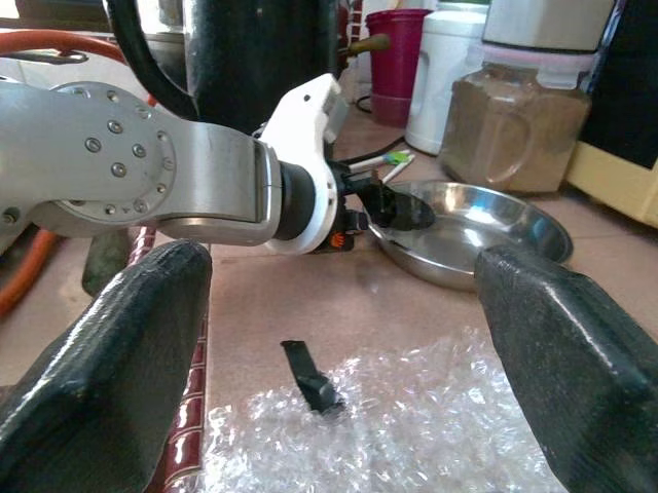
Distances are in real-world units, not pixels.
> How far are the spot at pixel 247,88 and the spot at pixel 301,365 from each other?
0.257m.
> How far are the spot at pixel 346,301 and the spot at pixel 525,155 from each other?
0.253m.
> How far are the spot at pixel 596,319 and the spot at pixel 580,177 from each other?
0.436m.
> The spot at pixel 301,365 — depth?
0.225m.
